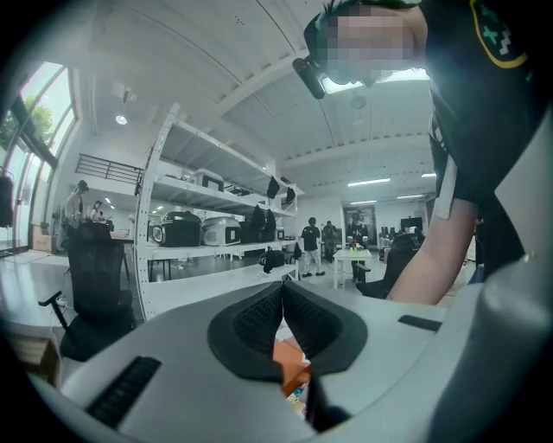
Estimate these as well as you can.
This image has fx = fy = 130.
measured distance the surface at <345, 285> to the surface at <266, 209> - 2.35 m
closer one (the surface at <210, 107>, the surface at <345, 285>) - the surface at <210, 107>
farther item, the surface at <266, 209> vs the surface at <289, 164> - the surface at <289, 164>
viewer distance to the surface at <323, 173> - 3.69 m
the surface at <383, 272>/the surface at <224, 119> closer to camera - the surface at <224, 119>
